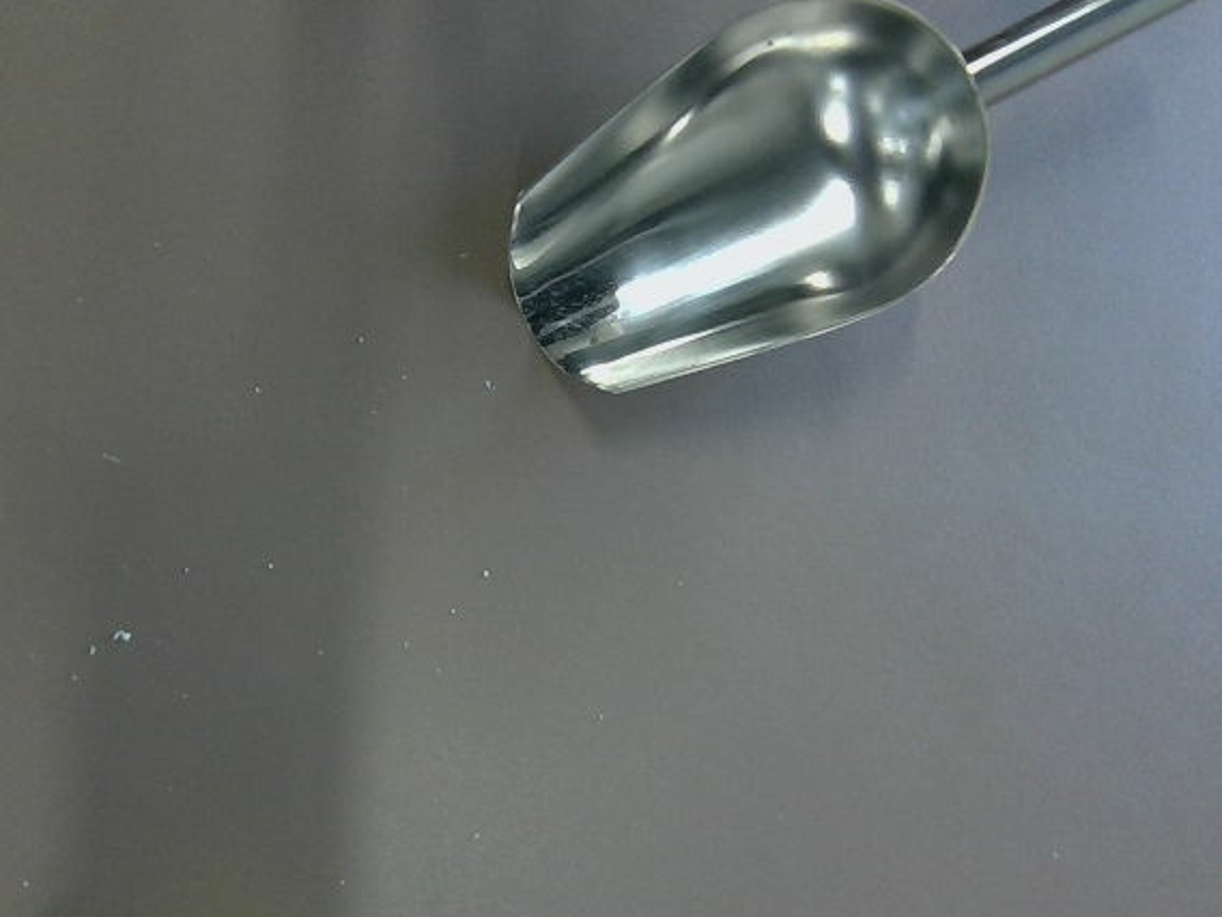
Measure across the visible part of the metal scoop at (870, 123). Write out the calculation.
Actual span ≈ 8.9 cm
Edges: (784, 2), (958, 246)
Apparent span = √((958 - 784)² + (246 - 2)²) = 300 px
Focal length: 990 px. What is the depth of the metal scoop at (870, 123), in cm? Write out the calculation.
Depth = focal length × actual span / apparent span = 990 × 8.9 / 300 = 29.4 cm
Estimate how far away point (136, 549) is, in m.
0.325
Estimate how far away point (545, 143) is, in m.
0.333
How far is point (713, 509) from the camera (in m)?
0.337
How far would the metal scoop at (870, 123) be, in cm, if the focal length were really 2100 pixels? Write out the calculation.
Depth = focal length × actual span / apparent span = 2100 × 8.9 / 300 = 62.3 cm
